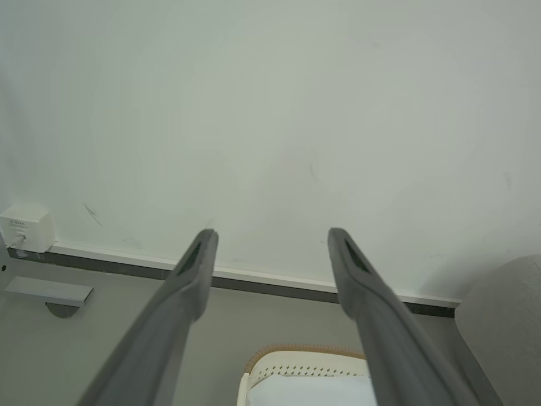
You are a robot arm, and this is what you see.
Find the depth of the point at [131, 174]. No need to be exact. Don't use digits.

Five hundred eighty-one millimetres

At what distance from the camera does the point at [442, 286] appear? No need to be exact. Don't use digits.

Seven hundred sixty millimetres

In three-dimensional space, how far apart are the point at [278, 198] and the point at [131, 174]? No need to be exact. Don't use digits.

Three hundred twenty-two millimetres

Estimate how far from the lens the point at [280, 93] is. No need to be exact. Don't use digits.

Five hundred twelve millimetres

